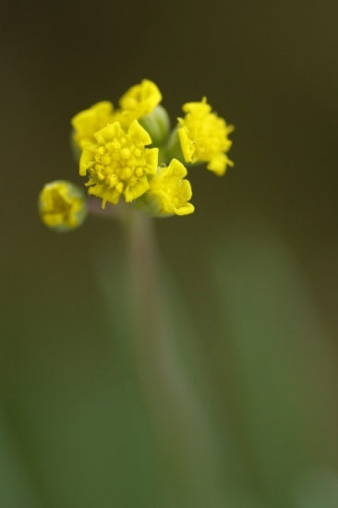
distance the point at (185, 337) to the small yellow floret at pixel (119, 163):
3 cm
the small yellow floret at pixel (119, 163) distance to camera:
6 cm
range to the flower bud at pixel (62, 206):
7 cm
